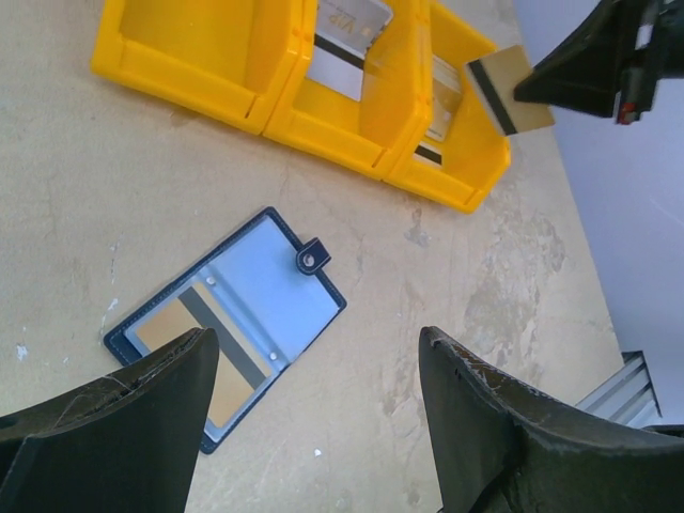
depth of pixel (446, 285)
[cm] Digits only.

47.5

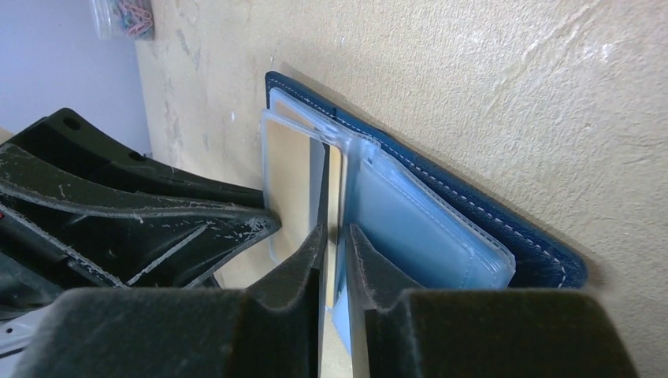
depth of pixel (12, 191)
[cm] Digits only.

13.2

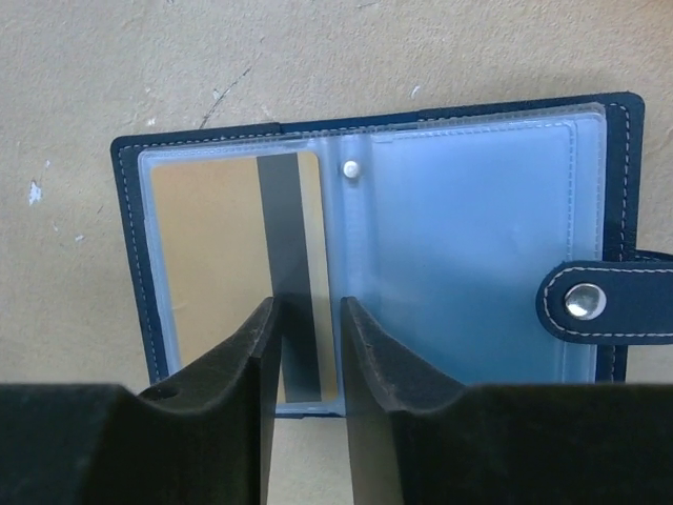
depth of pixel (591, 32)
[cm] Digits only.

13.4

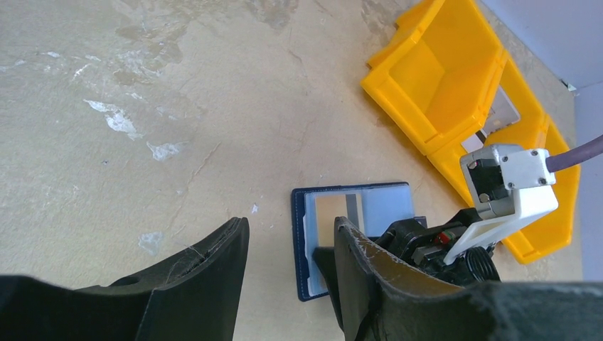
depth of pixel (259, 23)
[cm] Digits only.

29.9

